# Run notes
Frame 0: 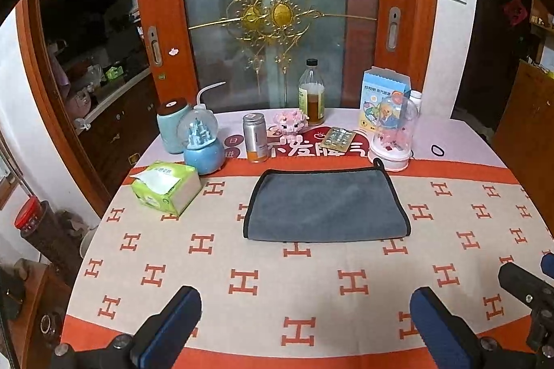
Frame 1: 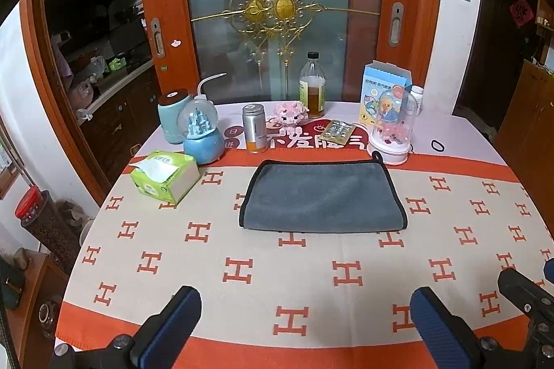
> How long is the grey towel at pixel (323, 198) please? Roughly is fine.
296 mm.
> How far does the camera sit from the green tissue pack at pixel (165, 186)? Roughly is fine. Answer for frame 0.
443 mm.
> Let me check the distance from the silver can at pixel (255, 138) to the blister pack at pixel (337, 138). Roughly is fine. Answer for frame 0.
231 mm.
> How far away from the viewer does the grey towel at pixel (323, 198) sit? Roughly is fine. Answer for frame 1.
467 mm.
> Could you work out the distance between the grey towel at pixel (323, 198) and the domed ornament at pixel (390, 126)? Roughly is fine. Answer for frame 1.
232 mm.
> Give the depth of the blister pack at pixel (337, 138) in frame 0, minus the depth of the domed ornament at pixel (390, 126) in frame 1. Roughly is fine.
145 mm.
